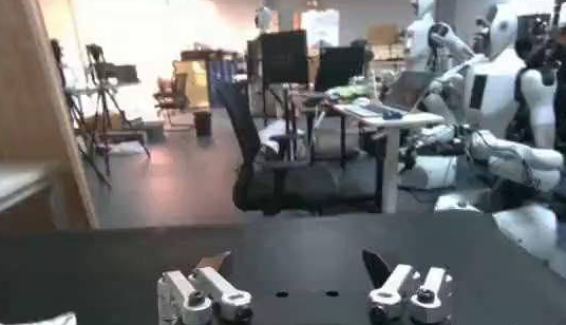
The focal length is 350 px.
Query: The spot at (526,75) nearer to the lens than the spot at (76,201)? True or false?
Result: false
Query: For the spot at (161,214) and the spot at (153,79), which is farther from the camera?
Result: the spot at (153,79)
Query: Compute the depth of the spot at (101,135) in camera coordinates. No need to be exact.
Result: approx. 4.5 metres
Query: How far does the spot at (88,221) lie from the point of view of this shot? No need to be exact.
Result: approx. 1.2 metres
